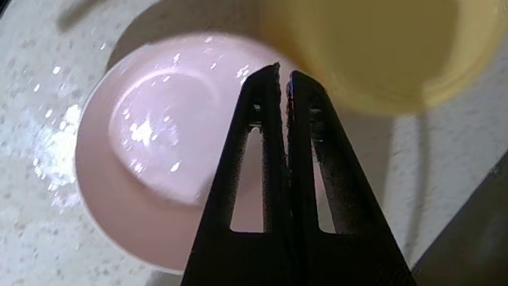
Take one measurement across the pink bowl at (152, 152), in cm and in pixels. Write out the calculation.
Real size ≈ 10.7 cm
Opposite edges: (107, 236), (218, 34)
Size in pixels = √((218 − 107)² + (236 − 34)²) = 230 px
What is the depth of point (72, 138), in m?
0.267
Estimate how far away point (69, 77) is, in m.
0.258
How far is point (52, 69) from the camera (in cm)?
25.6
